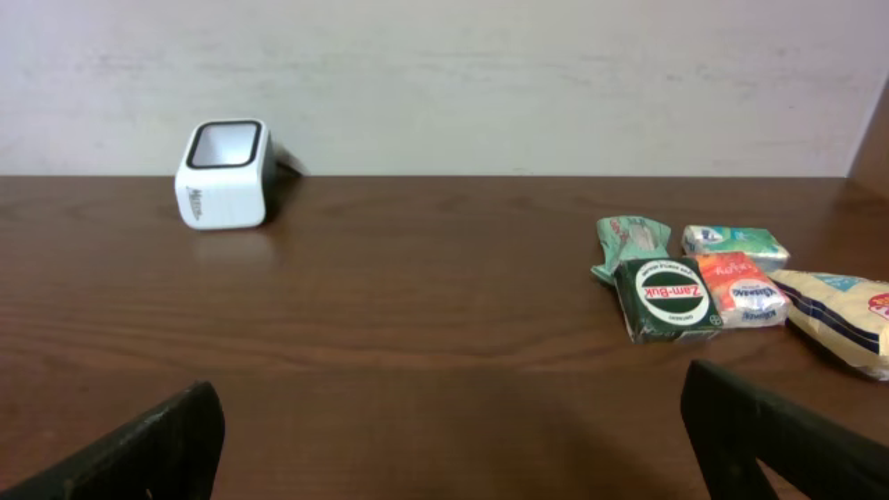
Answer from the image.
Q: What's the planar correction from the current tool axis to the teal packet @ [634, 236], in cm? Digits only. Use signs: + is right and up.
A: (+17.7, -9.2)
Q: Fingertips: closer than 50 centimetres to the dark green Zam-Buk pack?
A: Yes
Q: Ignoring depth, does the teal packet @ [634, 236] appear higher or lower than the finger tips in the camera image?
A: Higher
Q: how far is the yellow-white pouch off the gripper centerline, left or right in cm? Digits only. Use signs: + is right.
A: +27.3
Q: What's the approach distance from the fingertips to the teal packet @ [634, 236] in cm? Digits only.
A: 31.3
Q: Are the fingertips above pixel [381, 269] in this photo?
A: No
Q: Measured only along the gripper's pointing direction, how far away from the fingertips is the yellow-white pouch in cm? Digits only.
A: 19.4
